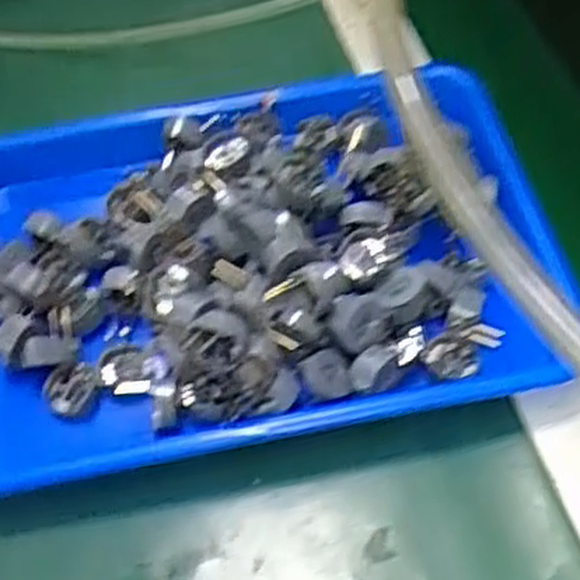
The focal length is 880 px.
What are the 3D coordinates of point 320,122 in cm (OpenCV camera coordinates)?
(1.9, -10.4, 56.5)

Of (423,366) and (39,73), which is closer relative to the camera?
(423,366)

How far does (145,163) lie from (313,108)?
112 mm

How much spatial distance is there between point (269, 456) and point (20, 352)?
5.61 inches

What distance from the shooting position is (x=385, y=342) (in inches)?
17.55

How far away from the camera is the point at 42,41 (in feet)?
2.255

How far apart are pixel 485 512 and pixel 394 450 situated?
5.5 centimetres

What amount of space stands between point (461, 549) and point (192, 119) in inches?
12.18

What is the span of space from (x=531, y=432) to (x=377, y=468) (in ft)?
0.268

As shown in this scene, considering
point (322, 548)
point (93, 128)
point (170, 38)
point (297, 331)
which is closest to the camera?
point (322, 548)

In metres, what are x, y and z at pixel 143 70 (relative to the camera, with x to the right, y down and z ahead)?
(-0.111, -0.166, 0.699)

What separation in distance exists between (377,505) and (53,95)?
20.09 inches

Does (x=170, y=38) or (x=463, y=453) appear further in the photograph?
(x=170, y=38)

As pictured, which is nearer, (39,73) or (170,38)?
(170,38)

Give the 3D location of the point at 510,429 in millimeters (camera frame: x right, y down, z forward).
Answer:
(111, 70, 436)

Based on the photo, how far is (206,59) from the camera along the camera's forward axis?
0.688 meters

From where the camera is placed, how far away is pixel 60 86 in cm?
75.5

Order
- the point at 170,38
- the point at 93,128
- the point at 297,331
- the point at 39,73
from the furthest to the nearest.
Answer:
the point at 39,73 > the point at 170,38 > the point at 93,128 > the point at 297,331

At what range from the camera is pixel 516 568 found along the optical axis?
0.390 metres

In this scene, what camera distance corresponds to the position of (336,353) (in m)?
0.441

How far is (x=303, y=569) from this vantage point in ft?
1.304

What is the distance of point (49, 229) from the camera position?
20.53 inches

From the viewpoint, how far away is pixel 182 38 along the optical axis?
661 millimetres
